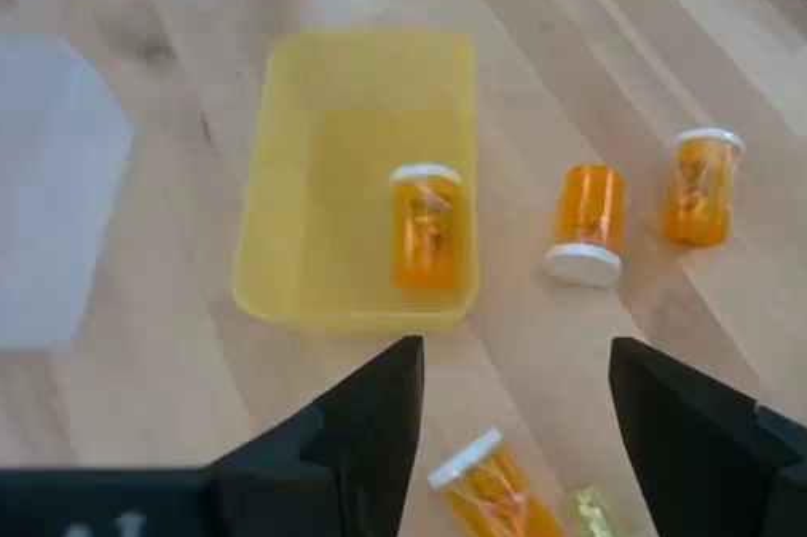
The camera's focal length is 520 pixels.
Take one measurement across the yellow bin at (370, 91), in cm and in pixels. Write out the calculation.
True size ≈ 13.7 cm
Opposite edges: (248, 182), (474, 182)
Apparent size = 474 - 248 = 226 px
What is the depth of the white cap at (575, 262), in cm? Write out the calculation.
True size ≈ 4.4 cm
Opposite edges: (546, 257), (618, 271)
Apparent size = √((618 - 546)² + (271 - 257)²) = 73 px
Distance = focal length × true size / apparent size = 520 × 4.4 / 73 = 31.3 cm
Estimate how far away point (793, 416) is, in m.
0.312
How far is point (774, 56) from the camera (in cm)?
40.8
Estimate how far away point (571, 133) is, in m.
0.378
